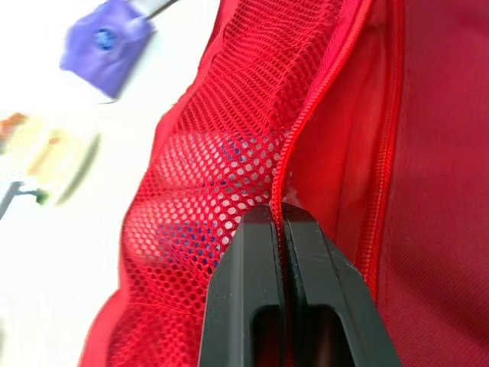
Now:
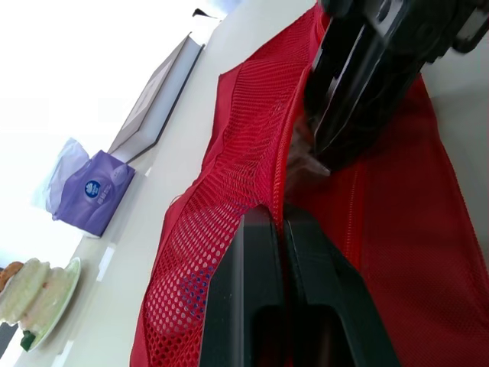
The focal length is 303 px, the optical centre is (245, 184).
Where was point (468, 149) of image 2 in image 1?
out of view
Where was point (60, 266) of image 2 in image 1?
[68, 127]
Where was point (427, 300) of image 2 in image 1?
on the gripper
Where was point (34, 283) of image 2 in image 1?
[41, 138]
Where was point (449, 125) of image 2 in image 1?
out of view
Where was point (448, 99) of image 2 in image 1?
out of view
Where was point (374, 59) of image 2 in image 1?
out of view
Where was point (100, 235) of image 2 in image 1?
[113, 97]
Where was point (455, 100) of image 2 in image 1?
out of view
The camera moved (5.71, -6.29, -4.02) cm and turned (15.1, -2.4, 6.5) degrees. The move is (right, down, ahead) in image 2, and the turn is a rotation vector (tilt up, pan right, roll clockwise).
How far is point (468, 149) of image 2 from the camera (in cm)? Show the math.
Same point in image 1: out of view, so can't triangulate
Depth: about 11.8 cm
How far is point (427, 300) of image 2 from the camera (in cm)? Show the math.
Same point in image 1: it moves with the camera, so can't triangulate
Depth: about 9.4 cm
